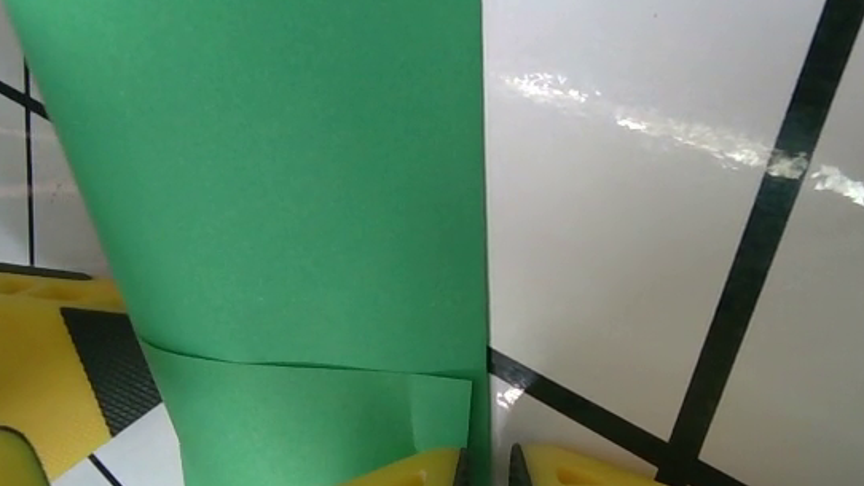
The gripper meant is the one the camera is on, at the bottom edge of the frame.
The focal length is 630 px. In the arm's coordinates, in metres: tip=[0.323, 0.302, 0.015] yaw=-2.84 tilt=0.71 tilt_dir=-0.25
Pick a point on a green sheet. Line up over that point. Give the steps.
Green sheet: pixel (251, 32)
Spot straight below the gripper: (507, 470)
Offset right in the picture: about -0.045 m
Offset up in the picture: about 0.070 m
Picture right, in the arm's axes = (cos(yaw), sin(yaw)) = (cos(-2.84), sin(-2.84)) = (-0.955, -0.297)
Picture up, in the arm's axes = (-sin(yaw), cos(yaw)) = (0.297, -0.955)
Move = offset right * picture right + offset up * picture up = -0.045 * (-0.955, -0.297) + 0.070 * (0.297, -0.955) = (0.064, -0.053) m
Target = tip + move = (0.323, 0.302) + (0.064, -0.053) = (0.387, 0.249) m
Distance to move = sqrt(0.064^2 + (-0.053)^2) = 0.083 m
Already lined up (within 0.02 m)? 0.083 >= 0.02, so no
